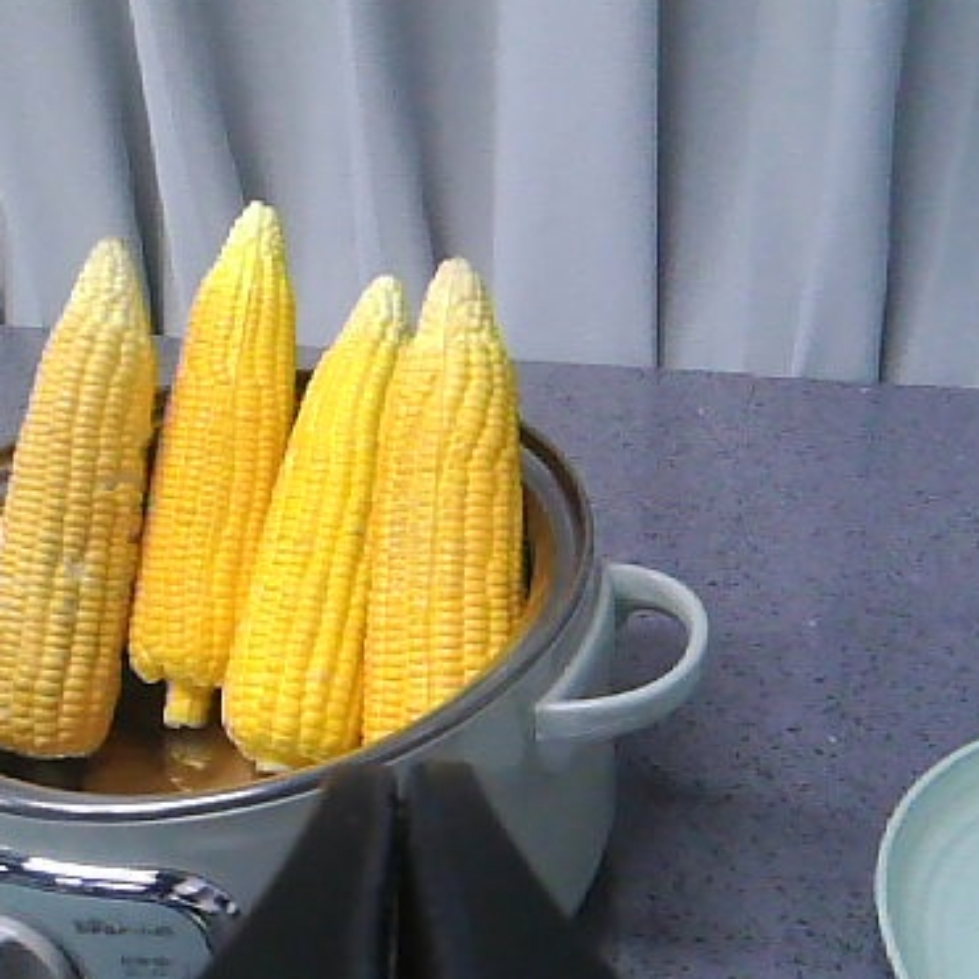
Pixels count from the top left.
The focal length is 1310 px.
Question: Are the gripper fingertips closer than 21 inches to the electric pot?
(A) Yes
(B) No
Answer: (A)

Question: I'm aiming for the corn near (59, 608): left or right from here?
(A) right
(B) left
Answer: (B)

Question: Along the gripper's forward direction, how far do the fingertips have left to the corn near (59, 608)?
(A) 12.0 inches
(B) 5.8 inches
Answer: (A)

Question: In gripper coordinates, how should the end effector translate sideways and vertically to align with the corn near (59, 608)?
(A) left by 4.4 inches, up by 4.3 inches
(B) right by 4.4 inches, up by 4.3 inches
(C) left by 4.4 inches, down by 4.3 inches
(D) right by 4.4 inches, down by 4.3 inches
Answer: (C)

